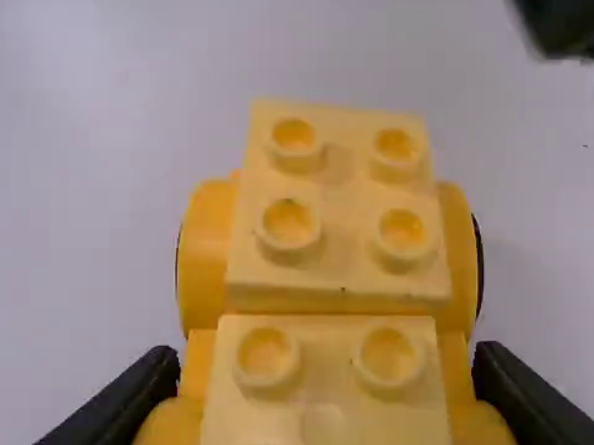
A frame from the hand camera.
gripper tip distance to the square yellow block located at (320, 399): 33 millimetres
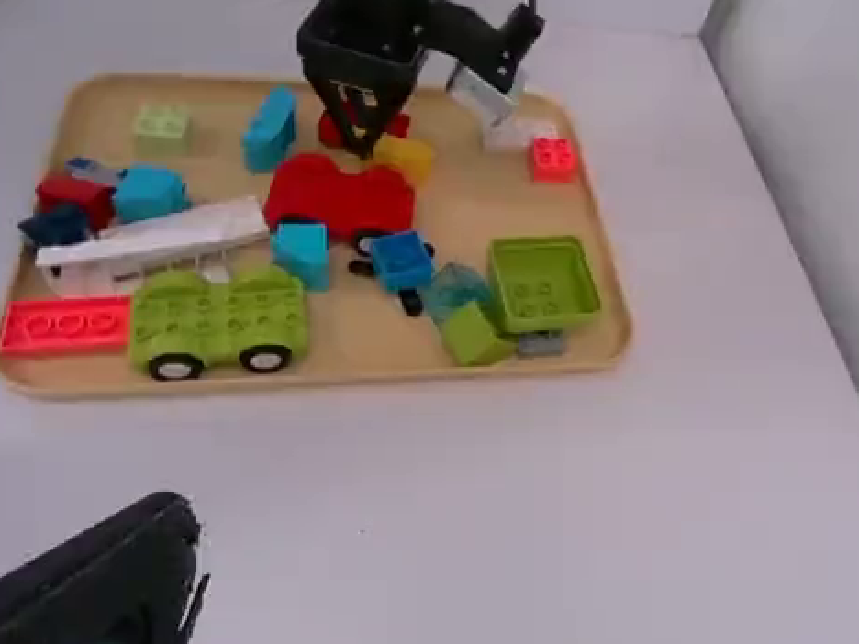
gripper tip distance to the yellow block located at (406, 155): 450 millimetres
